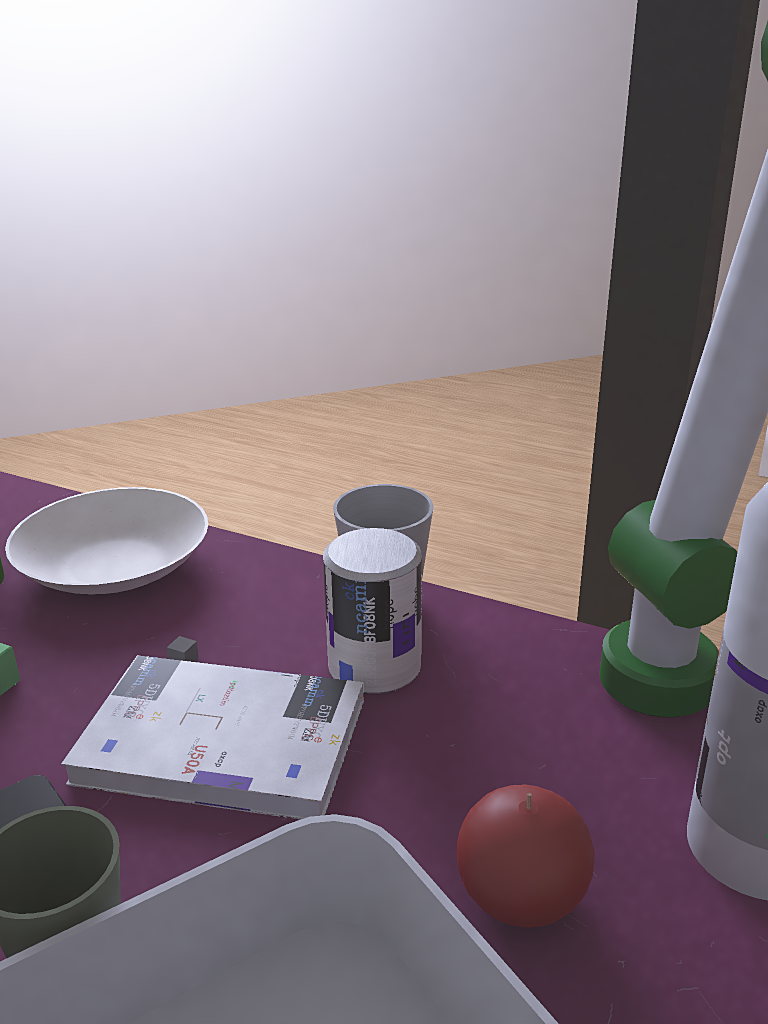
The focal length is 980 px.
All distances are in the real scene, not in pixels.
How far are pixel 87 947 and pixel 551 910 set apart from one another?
244mm

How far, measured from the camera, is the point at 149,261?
3.326 m

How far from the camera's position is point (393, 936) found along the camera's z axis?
551 millimetres

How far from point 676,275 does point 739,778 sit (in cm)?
131.1

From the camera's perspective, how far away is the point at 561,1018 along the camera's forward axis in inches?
20.49

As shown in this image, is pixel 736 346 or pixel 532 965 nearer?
pixel 532 965

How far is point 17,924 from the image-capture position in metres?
0.474

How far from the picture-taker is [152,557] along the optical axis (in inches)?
36.82

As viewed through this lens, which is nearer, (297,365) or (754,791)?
(754,791)

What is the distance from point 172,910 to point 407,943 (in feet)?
0.425

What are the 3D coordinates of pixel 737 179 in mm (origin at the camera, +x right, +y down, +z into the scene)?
(1419, -1335, 3947)

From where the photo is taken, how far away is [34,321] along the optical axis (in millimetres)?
3288

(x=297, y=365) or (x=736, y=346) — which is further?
(x=297, y=365)

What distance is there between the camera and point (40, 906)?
0.548m

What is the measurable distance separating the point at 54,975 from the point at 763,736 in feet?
1.264

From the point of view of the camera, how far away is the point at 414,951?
531mm

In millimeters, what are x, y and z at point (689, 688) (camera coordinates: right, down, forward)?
(222, 128, 714)
